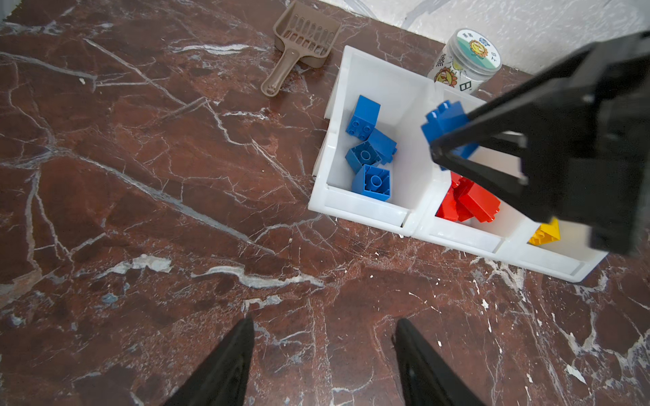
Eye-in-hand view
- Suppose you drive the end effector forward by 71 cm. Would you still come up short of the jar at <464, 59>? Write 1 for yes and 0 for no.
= 0
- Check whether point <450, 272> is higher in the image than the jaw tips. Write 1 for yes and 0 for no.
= 1
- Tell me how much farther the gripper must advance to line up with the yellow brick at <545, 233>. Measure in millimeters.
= 193
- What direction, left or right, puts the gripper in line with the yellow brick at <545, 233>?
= right
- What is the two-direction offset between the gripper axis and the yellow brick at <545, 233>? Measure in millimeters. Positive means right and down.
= [304, 88]
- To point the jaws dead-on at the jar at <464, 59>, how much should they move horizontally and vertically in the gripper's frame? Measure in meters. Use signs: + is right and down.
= [0.204, -0.111]
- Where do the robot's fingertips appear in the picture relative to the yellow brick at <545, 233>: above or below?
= below
